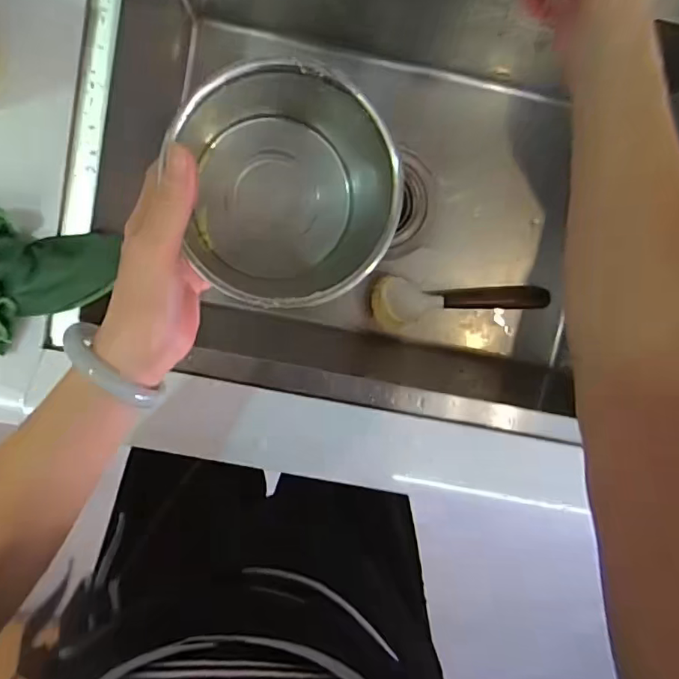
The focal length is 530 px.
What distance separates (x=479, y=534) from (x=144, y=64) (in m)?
0.505

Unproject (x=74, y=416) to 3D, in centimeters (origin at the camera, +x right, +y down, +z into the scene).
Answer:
(-15.9, 4.5, 31.1)

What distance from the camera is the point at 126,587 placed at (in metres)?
0.506

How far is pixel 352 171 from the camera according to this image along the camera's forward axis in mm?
400

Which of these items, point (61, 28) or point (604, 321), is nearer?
point (604, 321)

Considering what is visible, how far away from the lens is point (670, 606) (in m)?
0.245

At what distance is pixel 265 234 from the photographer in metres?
0.402

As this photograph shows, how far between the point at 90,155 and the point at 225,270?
0.165 m

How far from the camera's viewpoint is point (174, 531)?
0.527 m

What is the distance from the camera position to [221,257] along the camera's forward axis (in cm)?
39.6

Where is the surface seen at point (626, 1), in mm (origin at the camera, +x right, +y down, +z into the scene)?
(165, -197, 315)

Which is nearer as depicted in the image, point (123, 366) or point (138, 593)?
point (123, 366)

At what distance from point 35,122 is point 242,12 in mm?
323

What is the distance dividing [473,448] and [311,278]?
0.220 m

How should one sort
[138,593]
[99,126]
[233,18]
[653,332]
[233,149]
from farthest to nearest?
[233,18] → [138,593] → [99,126] → [233,149] → [653,332]

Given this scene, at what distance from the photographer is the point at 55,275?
0.430 m

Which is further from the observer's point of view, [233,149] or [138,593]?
[138,593]

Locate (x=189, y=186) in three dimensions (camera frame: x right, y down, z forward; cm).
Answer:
(-8.0, -8.1, 27.4)

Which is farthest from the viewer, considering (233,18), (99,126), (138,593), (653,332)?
(233,18)

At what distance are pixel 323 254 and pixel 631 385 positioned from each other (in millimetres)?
226

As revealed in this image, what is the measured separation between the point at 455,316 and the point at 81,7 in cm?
53.5

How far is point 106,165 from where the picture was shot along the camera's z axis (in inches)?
17.47

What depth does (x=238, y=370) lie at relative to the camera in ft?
1.601
